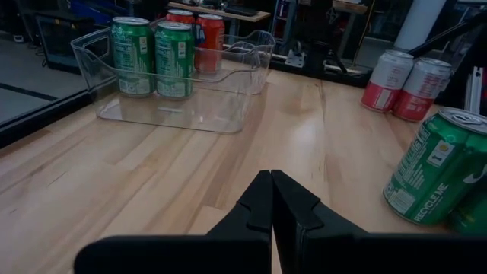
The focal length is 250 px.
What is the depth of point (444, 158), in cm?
23.2
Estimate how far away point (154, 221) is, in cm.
23.8
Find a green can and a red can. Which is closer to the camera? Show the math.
Green can: at (442, 167), depth ≈ 23.5 cm
Red can: at (394, 65), depth ≈ 49.3 cm
Comparison: 23.5 < 49.3
Closer: green can
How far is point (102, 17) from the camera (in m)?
2.867
